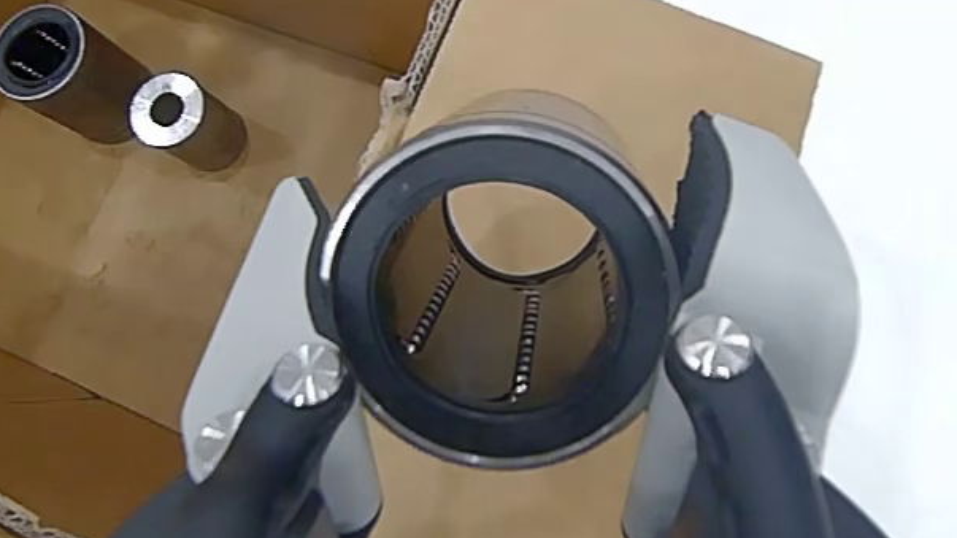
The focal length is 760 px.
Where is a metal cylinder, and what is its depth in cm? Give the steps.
Position in the image: (51, 59)
Opposite edges: (48, 117), (92, 27)
Apparent span = sqrt((92 - 48)**2 + (117 - 27)**2) = 100 px
Physical span ~ 4.8 cm
Distance from the camera = focal length * physical span / apparent span = 760 * 4.8 / 100 = 36.5 cm
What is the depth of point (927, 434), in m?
0.353
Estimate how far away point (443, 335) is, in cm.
11.6
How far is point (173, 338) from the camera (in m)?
0.391
